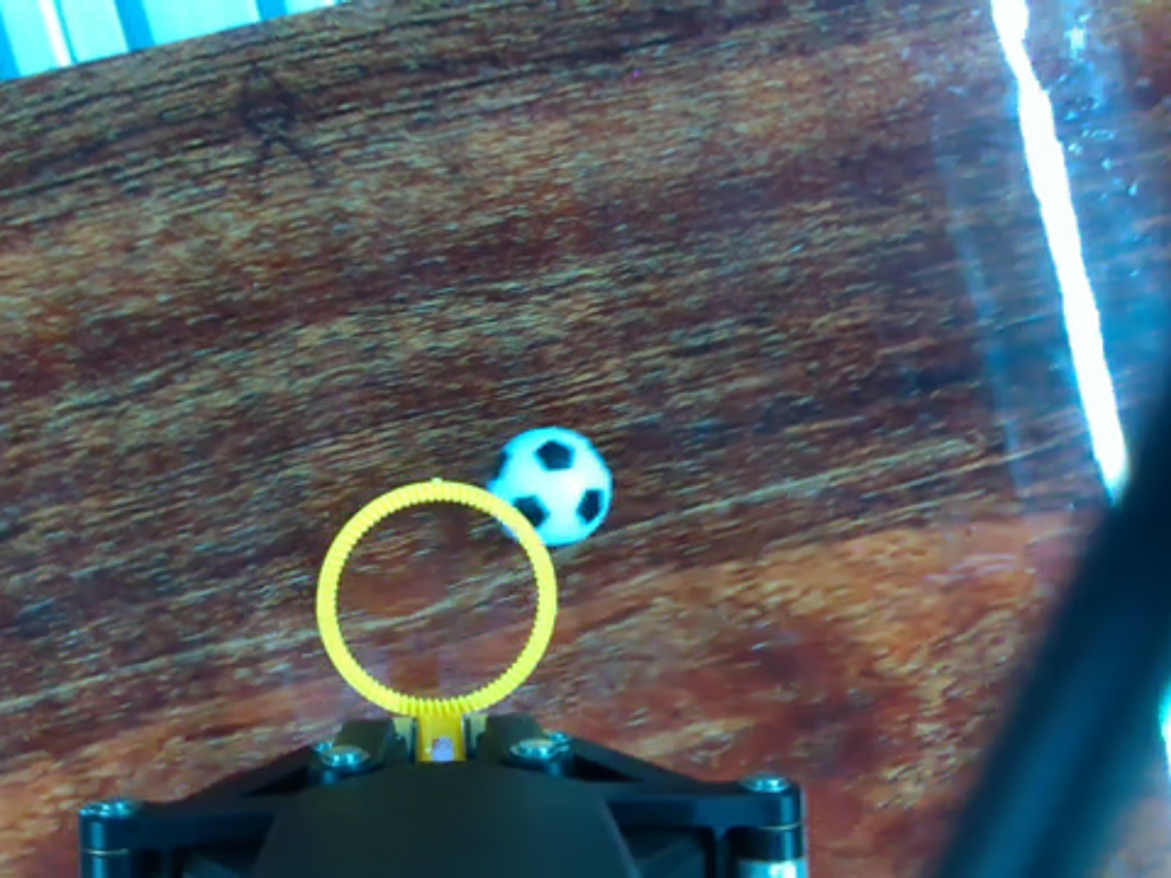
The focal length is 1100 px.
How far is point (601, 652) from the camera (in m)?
0.325
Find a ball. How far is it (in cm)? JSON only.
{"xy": [555, 484], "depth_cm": 32.0}
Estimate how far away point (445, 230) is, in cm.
31.5
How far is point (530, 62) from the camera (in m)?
0.315
